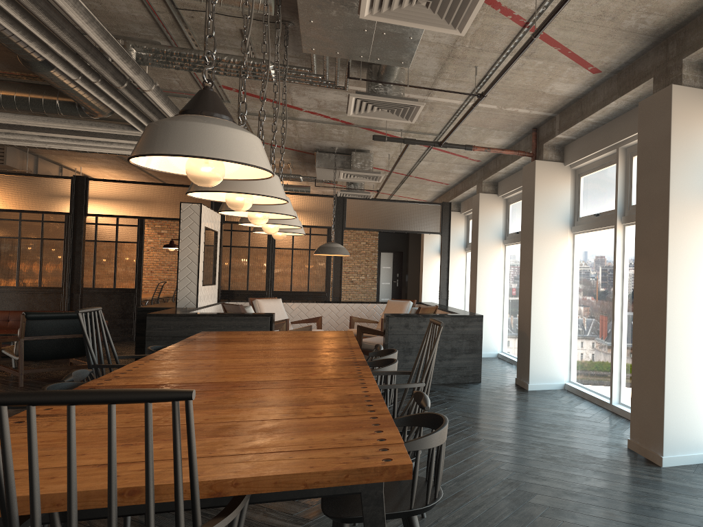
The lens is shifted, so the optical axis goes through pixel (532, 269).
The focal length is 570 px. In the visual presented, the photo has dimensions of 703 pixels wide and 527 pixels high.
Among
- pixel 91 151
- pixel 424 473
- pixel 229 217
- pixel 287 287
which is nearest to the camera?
pixel 424 473

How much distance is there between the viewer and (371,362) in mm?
3762

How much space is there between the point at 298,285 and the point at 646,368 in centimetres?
886

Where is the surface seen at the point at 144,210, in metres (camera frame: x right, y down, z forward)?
(-6.41, -0.97, 9.42)

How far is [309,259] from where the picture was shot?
11244mm

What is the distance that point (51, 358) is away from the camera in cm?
638

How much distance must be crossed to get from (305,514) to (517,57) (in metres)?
3.03

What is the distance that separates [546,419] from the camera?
5.21m

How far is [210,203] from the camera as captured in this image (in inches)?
384

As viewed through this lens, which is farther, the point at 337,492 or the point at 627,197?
the point at 627,197

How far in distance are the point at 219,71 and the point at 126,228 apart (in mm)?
7422

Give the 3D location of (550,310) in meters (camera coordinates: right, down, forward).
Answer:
(0.22, 0.48, 6.68)

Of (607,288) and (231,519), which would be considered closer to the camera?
(231,519)

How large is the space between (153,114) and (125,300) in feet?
21.3

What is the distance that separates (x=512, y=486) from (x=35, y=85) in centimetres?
584

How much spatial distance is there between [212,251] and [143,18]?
14.0 ft

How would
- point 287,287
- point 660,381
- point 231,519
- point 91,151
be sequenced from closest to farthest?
point 231,519 < point 660,381 < point 91,151 < point 287,287

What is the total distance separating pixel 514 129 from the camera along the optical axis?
22.8 feet

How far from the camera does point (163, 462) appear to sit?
55.5 inches

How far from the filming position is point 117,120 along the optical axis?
6955 mm

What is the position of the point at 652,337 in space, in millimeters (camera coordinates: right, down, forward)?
(870, 493, 4135)

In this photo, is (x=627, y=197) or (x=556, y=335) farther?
(x=556, y=335)

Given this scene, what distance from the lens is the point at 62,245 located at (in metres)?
9.91
